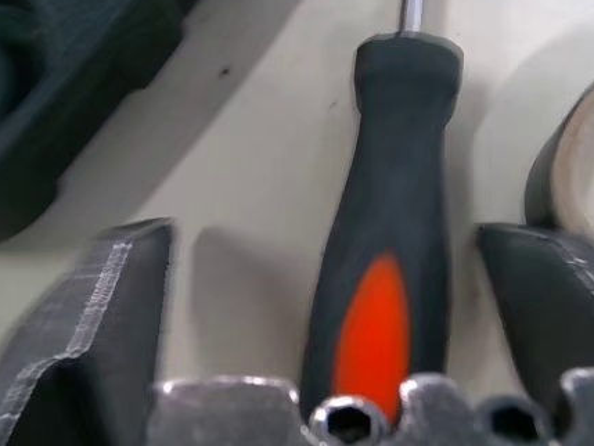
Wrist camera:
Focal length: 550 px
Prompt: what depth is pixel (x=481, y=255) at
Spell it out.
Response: Ten centimetres

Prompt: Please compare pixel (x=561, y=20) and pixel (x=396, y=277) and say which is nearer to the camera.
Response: Pixel (x=396, y=277)

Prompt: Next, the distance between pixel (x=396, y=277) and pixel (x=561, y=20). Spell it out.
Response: Seven centimetres

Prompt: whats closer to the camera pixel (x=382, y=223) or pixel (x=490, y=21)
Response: Pixel (x=382, y=223)

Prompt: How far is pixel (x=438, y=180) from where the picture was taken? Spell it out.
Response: Ten centimetres

